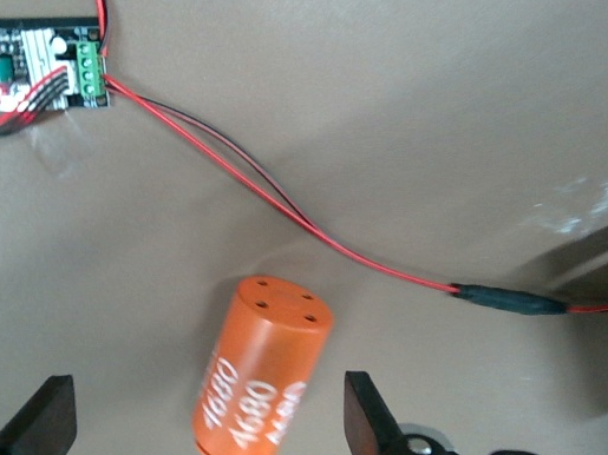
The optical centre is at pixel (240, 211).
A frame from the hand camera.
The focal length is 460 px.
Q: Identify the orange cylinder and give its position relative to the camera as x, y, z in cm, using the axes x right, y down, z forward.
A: (1.5, 4.7, 18.7)
